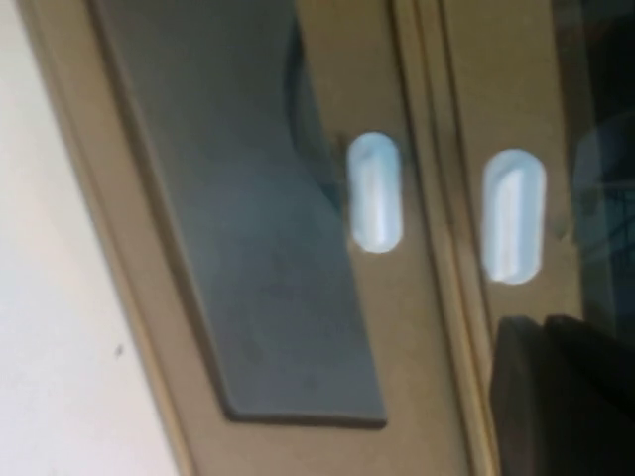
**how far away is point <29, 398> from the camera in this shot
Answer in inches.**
8.4 inches.

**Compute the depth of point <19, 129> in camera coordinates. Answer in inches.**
8.8 inches.

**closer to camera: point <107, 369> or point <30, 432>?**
Point <30, 432>.

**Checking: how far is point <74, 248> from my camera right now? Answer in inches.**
9.5 inches.

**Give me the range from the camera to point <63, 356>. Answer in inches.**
9.1 inches.

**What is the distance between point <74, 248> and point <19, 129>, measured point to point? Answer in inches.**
1.9 inches.

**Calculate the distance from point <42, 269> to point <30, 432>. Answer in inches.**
2.3 inches.

